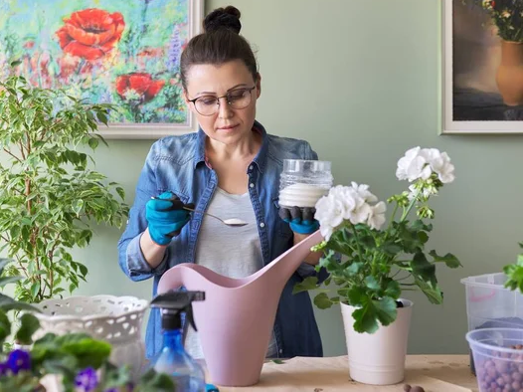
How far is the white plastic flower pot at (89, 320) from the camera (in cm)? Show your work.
Endpoints: (34, 334), (142, 334)
True size ~ 14.3 cm
Apparent size = 142 - 34 = 108 px
Focal length ~ 610 px
Depth = focal length * true size / apparent size = 610 * 14.3 / 108 = 80.8 cm
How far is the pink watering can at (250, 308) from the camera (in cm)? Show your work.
Endpoints: (159, 279), (322, 240)
True size ~ 29.1 cm
Apparent size = sqrt((322 - 159)**2 + (279 - 240)**2) = 168 px
Depth = focal length * true size / apparent size = 610 * 29.1 / 168 = 105.7 cm
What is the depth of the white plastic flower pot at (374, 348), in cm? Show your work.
Endpoints: (398, 299), (398, 383)
True size ~ 14.7 cm
Apparent size = 383 - 299 = 84 px
Depth = focal length * true size / apparent size = 610 * 14.7 / 84 = 106.8 cm
